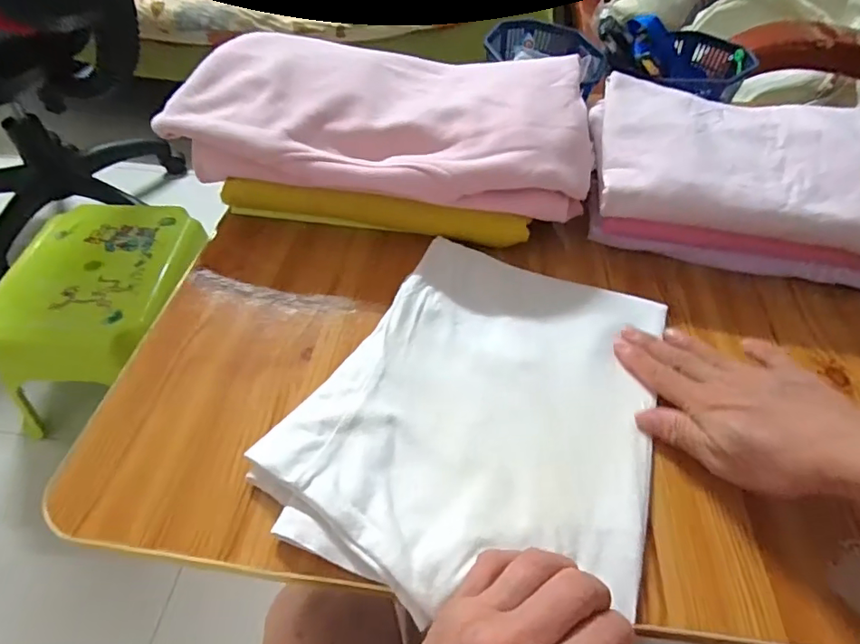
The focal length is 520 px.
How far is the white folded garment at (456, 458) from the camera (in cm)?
33.6
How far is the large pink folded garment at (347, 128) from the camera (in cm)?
45.6
